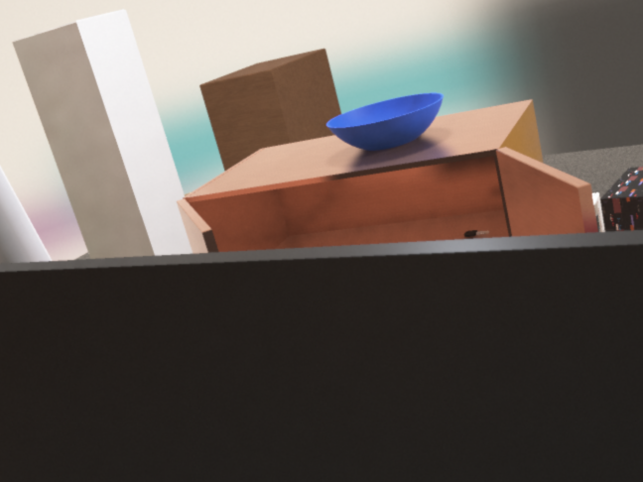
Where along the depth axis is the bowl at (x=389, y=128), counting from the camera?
1.20 m
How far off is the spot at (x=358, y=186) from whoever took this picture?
1.50 m
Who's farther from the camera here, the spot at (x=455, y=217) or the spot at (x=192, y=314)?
the spot at (x=455, y=217)
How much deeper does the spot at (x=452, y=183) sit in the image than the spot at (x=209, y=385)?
0.80 m
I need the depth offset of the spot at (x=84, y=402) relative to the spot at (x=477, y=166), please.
-0.68 m
